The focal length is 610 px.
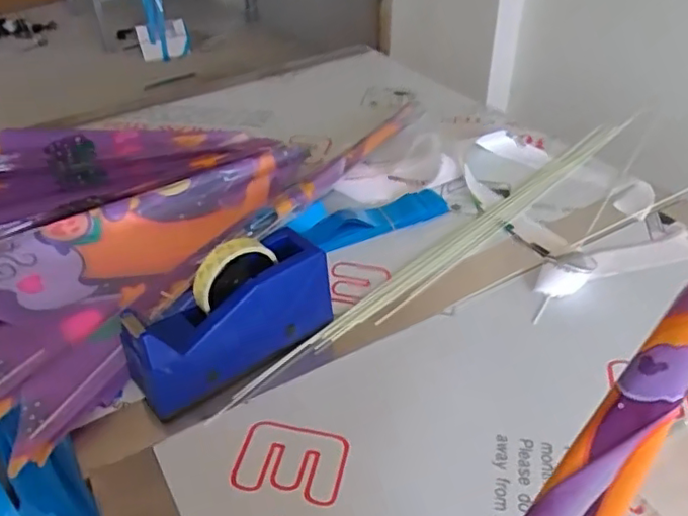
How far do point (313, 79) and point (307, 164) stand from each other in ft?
1.485

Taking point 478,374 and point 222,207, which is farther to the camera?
point 222,207

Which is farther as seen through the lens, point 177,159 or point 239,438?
point 177,159

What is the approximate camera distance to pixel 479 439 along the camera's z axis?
1.983ft

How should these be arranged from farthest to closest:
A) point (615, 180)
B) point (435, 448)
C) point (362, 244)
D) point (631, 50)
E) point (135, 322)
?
point (631, 50) → point (615, 180) → point (362, 244) → point (435, 448) → point (135, 322)

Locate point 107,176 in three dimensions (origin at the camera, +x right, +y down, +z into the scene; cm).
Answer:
(-35.0, -12.1, 89.6)

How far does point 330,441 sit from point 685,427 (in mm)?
306

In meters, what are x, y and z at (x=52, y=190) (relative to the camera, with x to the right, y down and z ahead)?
(-0.426, -0.098, 0.880)

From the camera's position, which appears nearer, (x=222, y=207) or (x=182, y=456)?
(x=182, y=456)

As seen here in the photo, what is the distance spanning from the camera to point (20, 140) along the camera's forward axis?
39.30 inches

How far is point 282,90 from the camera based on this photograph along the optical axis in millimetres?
1244

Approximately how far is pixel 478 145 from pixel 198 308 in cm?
50.6

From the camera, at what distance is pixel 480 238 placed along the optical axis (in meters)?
0.761

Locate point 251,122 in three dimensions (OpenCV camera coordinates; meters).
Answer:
(-0.157, -0.229, 1.031)

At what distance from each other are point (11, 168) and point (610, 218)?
0.866 m

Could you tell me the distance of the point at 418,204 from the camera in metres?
0.796

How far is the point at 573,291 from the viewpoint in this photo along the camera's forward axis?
676mm

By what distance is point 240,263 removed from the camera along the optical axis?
0.574 metres

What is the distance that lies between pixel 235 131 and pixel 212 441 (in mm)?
598

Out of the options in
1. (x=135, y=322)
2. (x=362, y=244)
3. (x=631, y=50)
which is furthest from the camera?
(x=631, y=50)

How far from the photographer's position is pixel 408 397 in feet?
1.984

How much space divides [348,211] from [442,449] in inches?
12.65

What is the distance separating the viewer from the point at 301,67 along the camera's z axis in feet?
4.050
